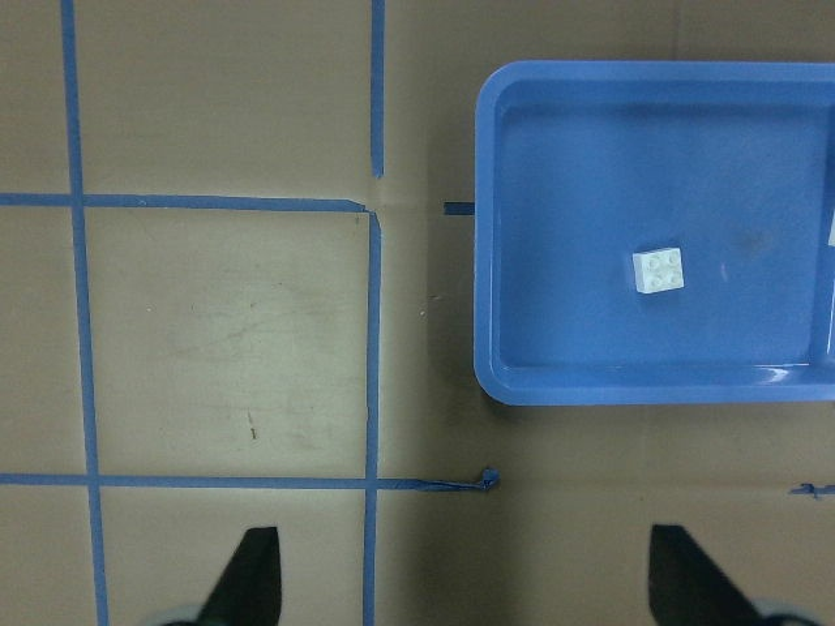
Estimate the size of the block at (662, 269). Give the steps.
Actual span ≈ 3.7 cm
Endpoints: (634, 273), (681, 267)
Span in pixels = √((681 − 634)² + (273 − 267)²) = 47 px
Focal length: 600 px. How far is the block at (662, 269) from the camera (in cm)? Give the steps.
Distance from the camera = focal length × actual span ÷ span in pixels = 600 × 3.7 ÷ 47 = 47.2 cm
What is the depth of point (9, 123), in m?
0.479
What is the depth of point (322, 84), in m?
0.480
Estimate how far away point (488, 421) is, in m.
0.526
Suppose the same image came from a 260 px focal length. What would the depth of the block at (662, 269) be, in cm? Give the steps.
Distance from the camera = focal length × actual span ÷ span in pixels = 260 × 3.7 ÷ 47 = 20.5 cm
